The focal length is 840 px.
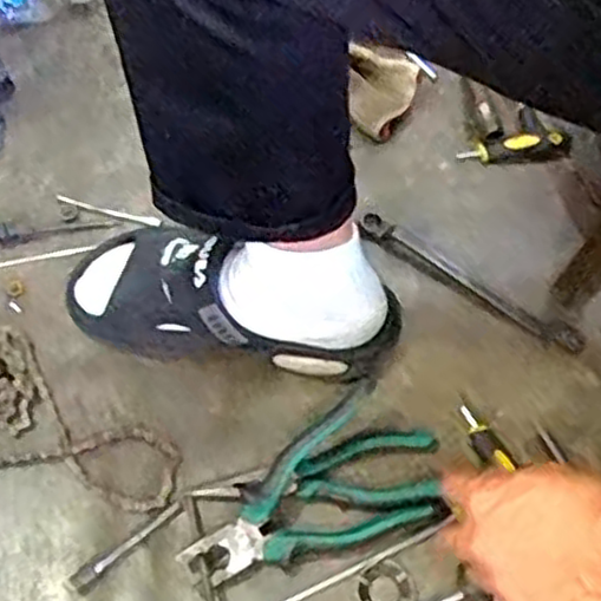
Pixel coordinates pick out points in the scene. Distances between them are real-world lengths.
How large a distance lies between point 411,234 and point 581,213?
162mm

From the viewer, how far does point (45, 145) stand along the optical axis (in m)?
0.831

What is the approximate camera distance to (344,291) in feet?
2.098

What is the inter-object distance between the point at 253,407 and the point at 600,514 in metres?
0.296

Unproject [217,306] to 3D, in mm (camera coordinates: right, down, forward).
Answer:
(-63, 4, 637)

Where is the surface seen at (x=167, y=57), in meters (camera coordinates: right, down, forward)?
(-0.076, -0.139, 0.471)

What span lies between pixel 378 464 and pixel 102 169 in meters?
0.391

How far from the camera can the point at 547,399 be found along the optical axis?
69.6 cm

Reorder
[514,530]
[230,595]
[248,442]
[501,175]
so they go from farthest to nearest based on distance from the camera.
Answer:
[501,175]
[248,442]
[230,595]
[514,530]

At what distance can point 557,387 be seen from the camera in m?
0.698

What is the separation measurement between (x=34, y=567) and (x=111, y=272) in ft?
0.784

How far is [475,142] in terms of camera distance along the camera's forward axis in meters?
0.838

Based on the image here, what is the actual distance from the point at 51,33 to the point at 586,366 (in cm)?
64.6

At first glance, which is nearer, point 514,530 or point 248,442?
point 514,530

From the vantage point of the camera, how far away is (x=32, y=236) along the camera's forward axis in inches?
30.30

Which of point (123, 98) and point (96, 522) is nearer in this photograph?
point (96, 522)

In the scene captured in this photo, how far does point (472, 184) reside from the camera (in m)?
0.807

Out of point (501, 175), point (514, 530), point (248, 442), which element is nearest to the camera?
point (514, 530)

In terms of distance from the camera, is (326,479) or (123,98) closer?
(326,479)

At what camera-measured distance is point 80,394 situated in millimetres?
697

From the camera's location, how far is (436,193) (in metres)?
0.798

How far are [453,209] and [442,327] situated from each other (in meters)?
0.128

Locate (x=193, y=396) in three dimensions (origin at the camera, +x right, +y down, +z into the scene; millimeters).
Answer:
(-90, 79, 702)
